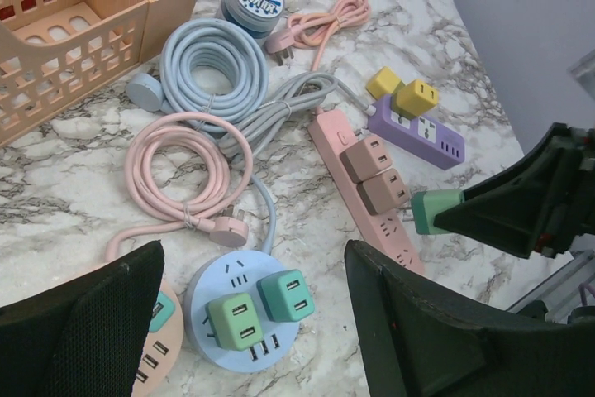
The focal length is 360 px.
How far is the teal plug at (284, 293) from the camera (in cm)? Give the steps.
Physical size ≈ 4.1 cm
Edges: (276, 273), (295, 321)
Size in pixels = √((295 - 276)² + (321 - 273)²) = 52 px
Distance = focal length · physical size / size in pixels = 360 · 4.1 / 52 = 28.4 cm
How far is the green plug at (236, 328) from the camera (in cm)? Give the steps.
Physical size ≈ 4.1 cm
Edges: (226, 295), (243, 349)
Size in pixels = √((243 - 226)² + (349 - 295)²) = 57 px
Distance = focal length · physical size / size in pixels = 360 · 4.1 / 57 = 25.9 cm
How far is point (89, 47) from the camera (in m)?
0.29
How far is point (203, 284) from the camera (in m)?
0.31
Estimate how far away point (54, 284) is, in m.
0.29
